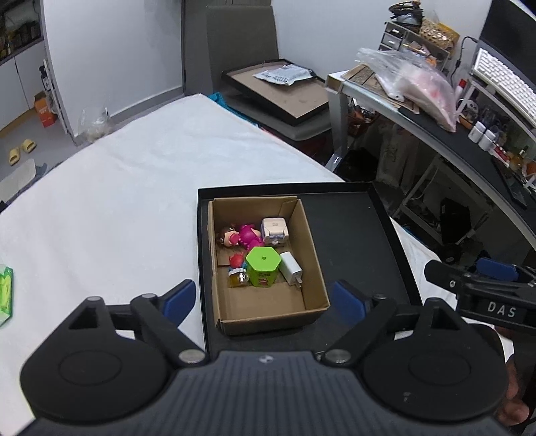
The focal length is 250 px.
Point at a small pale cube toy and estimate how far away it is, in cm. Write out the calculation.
Pixel: (275, 231)
Endpoints: (261, 232), (288, 231)
Size in the image = sqrt((288 - 261)^2 + (232 - 231)^2) = 27 px
Physical size ≈ 4.7 cm
Depth = focal length * physical size / size in the image = 250 * 4.7 / 27 = 43.5 cm
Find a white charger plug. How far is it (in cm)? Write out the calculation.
Pixel: (290, 268)
Endpoints: (280, 253), (300, 284)
Size in the image = sqrt((300 - 280)^2 + (284 - 253)^2) = 37 px
Physical size ≈ 6.2 cm
Depth = focal length * physical size / size in the image = 250 * 6.2 / 37 = 41.9 cm
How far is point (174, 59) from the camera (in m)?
1.39
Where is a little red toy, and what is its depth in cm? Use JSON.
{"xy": [237, 258], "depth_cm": 41.4}
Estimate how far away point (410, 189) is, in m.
0.80
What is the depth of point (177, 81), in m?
1.54
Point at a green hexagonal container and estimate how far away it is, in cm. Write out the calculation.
Pixel: (263, 270)
Endpoints: (263, 246), (263, 287)
Size in the image = 287 - 246 = 41 px
Physical size ≈ 6.7 cm
Depth = focal length * physical size / size in the image = 250 * 6.7 / 41 = 40.9 cm
